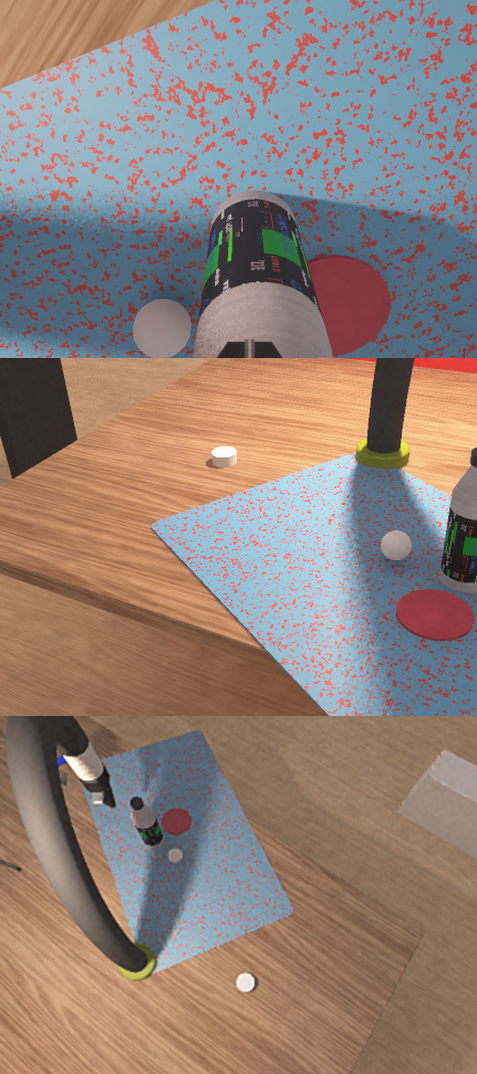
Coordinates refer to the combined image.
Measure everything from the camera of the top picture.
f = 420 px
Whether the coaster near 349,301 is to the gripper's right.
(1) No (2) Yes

(2) Yes

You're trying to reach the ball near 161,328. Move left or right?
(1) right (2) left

(2) left

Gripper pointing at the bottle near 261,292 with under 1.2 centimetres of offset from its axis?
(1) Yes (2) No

(2) No

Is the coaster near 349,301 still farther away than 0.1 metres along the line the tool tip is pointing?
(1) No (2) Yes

(2) Yes

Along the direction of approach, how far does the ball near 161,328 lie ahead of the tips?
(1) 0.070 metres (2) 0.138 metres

(2) 0.138 metres

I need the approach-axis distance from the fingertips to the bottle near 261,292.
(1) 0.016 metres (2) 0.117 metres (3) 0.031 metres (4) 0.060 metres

(4) 0.060 metres

